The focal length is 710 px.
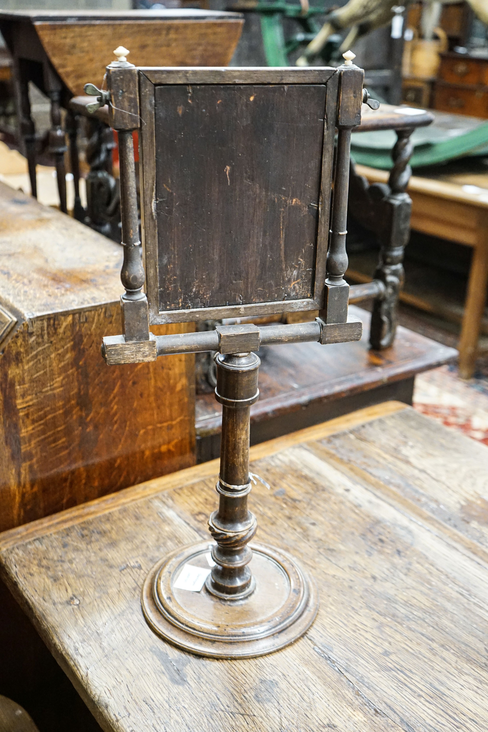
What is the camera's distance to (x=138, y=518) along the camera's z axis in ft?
4.17

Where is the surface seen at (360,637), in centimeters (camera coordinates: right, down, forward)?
(17, 39, 103)

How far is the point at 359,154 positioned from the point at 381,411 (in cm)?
187

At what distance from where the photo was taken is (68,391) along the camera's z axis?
4.00 ft

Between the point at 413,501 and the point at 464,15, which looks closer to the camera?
the point at 413,501

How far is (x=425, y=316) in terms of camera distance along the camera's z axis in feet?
11.5

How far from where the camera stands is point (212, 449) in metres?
1.52

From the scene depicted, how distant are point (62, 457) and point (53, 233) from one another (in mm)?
594

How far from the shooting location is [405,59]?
6.53 m

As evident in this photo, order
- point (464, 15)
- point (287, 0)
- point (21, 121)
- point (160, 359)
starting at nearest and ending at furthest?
point (160, 359)
point (21, 121)
point (287, 0)
point (464, 15)

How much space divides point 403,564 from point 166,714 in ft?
1.56

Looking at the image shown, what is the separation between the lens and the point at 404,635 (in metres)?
1.04

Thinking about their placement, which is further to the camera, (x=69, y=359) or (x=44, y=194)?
(x=44, y=194)

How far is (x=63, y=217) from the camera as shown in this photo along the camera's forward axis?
1.72 metres

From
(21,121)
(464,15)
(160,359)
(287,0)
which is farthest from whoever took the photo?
(464,15)

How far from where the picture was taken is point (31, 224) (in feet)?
5.47

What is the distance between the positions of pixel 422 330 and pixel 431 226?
1.84 feet

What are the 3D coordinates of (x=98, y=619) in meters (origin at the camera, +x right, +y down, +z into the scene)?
(-0.22, 0.38, 1.05)

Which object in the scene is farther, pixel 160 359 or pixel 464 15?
pixel 464 15

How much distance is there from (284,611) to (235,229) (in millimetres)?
570

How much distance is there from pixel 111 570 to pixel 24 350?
385 millimetres

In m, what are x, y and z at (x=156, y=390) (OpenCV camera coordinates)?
(-0.16, 0.05, 1.33)

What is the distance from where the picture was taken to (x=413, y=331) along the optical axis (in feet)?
8.35
